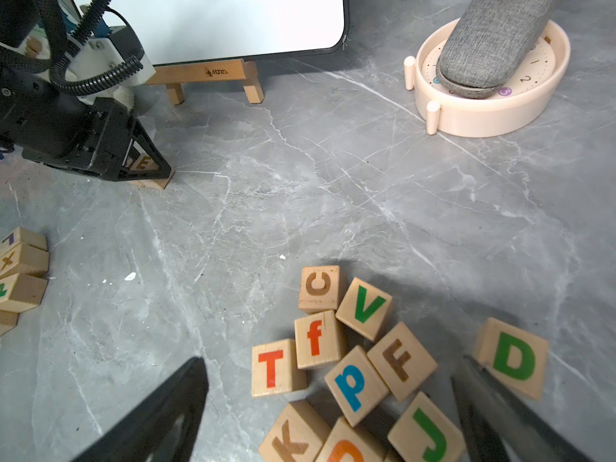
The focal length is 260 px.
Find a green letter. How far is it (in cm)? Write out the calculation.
Location: (507, 340)
Edge pixels: (508, 375), (521, 339)
Size in pixels = √((521 - 508)² + (375 - 339)²) = 38 px
Physical size ≈ 2.0 cm
Depth = focal length × physical size / size in pixels = 260 × 2.0 / 38 = 13.7 cm
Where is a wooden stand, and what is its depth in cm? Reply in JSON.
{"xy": [225, 70], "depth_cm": 32.8}
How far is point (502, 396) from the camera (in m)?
0.07
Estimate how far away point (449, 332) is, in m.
0.18
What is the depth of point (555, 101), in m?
0.24
